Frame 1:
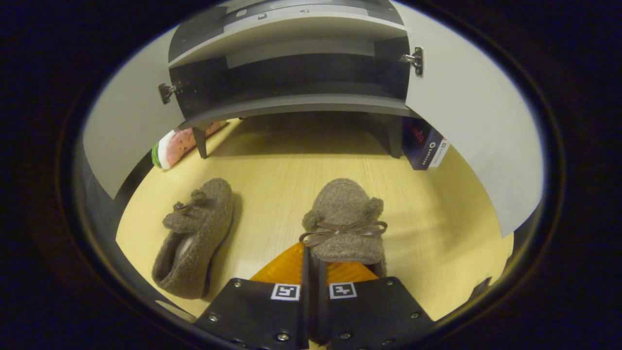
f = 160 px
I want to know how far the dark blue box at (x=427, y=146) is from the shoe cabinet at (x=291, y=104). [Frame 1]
24.0 centimeters
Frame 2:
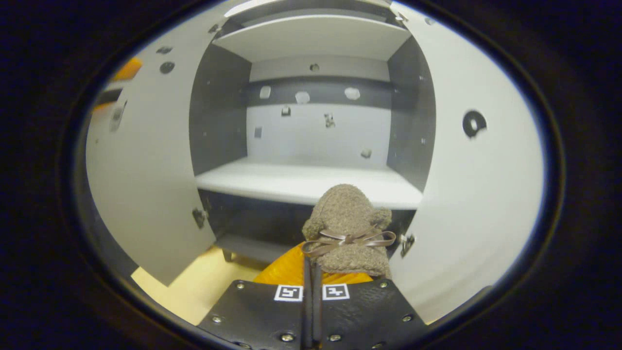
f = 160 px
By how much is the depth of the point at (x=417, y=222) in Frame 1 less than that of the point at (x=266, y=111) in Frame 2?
27.8 centimeters
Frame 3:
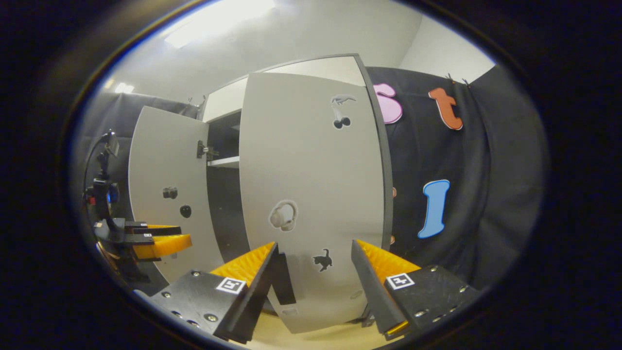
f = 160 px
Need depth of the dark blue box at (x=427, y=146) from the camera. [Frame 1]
21.0 centimeters
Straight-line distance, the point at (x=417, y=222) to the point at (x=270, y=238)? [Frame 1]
21.2 centimeters
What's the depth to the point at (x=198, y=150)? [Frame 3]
37.3 centimeters
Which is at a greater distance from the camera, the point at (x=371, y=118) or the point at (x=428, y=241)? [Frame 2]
The point at (x=371, y=118)
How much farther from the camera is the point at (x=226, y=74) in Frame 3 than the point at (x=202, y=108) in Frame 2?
62.7 centimeters
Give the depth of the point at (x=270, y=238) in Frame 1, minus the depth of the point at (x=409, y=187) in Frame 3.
-36.2 centimeters
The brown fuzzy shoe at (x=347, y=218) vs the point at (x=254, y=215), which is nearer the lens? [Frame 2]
The brown fuzzy shoe at (x=347, y=218)
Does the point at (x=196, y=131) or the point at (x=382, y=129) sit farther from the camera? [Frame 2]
The point at (x=382, y=129)
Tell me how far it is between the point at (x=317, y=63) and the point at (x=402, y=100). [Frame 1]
30.2 centimeters
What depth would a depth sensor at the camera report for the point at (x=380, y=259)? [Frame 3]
10.1 centimeters
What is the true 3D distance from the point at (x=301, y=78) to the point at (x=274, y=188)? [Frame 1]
40.6 centimeters
